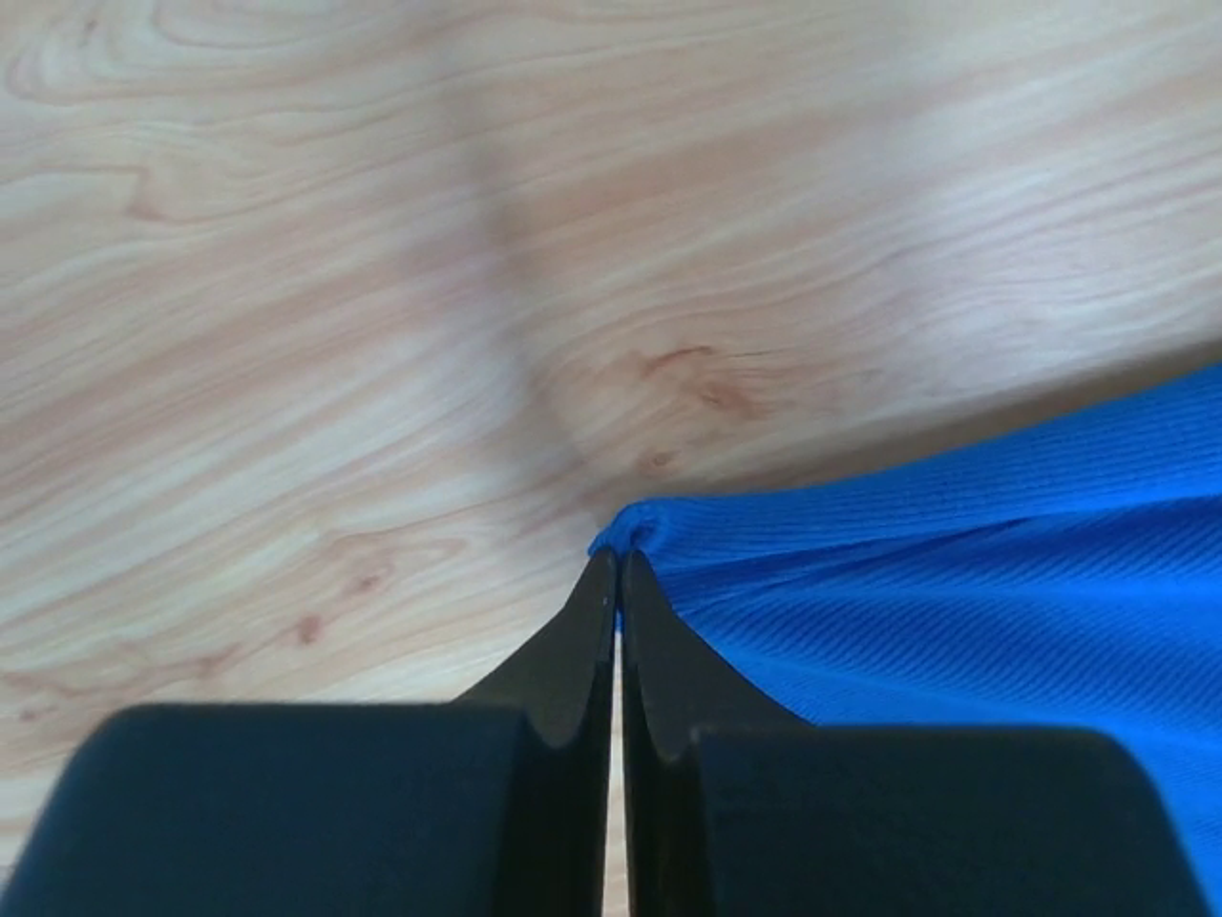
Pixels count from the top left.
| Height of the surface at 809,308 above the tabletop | 0 inches |
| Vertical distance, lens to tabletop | 6 inches |
